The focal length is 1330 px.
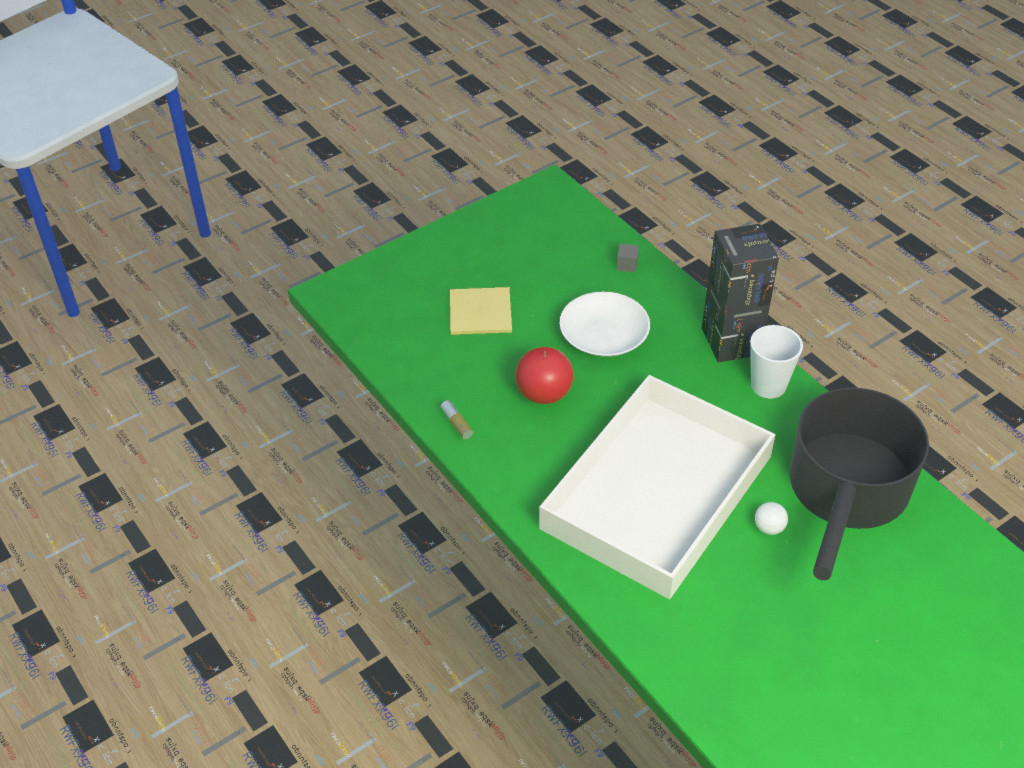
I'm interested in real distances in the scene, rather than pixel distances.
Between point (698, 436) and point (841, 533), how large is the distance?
11.89 inches

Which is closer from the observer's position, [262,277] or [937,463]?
[937,463]

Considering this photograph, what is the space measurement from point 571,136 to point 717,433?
5.916 feet

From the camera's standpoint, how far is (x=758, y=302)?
6.215 feet

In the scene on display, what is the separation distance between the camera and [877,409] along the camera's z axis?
1821mm

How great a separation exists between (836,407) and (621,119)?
1.898 meters

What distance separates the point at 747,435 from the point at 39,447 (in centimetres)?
164.5

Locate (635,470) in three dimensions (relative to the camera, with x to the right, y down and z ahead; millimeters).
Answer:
(170, 119, 1831)

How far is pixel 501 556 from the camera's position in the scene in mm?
2613

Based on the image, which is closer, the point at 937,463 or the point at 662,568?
the point at 662,568

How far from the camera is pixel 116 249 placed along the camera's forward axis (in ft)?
10.610

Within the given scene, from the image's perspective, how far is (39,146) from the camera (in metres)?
2.763

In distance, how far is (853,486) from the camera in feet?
5.562

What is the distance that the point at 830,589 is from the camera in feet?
5.581

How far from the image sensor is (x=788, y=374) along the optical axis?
6.182ft

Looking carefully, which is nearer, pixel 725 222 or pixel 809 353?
pixel 809 353

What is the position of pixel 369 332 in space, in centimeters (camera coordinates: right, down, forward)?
(-21.7, -7.8, 202.1)
